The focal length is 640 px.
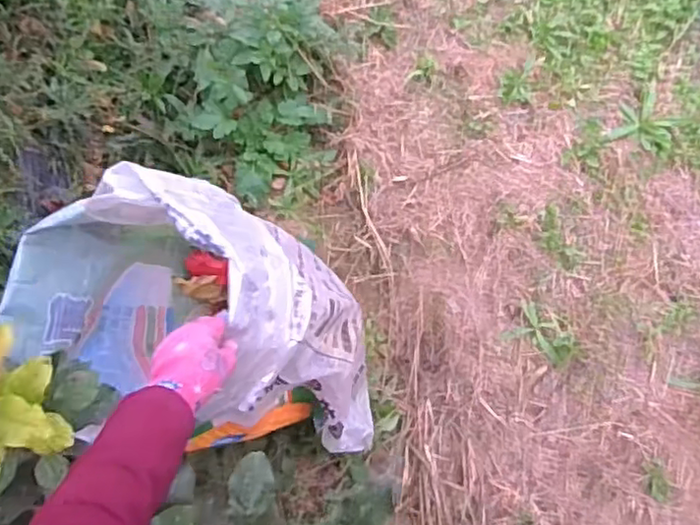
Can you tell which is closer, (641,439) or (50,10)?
(641,439)

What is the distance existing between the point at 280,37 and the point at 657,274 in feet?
3.201

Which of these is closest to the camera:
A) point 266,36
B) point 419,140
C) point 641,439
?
point 641,439

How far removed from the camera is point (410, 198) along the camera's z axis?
149.7 cm

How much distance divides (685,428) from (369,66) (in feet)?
3.558

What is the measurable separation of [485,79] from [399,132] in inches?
10.33

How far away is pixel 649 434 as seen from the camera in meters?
1.291

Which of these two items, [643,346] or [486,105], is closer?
[643,346]

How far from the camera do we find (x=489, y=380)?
1.340 m

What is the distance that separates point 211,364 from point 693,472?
1079mm

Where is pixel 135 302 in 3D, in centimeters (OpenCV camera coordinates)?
(-33.3, 6.2, 97.3)

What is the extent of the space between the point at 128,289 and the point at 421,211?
74.7cm

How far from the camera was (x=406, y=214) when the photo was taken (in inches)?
58.00

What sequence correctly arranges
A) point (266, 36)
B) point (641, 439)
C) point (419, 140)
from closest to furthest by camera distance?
point (641, 439)
point (266, 36)
point (419, 140)

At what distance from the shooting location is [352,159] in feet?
4.830

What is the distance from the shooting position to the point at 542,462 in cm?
127.8

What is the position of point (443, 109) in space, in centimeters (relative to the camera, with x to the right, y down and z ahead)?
(23.1, -37.8, 159.7)

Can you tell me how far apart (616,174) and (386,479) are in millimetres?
871

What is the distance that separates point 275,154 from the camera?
4.860 feet

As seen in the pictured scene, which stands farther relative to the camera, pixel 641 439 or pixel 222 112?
pixel 222 112

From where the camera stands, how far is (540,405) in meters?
1.336

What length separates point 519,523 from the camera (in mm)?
1200

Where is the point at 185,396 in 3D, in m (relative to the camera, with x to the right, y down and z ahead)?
(-0.145, 0.118, 0.556)
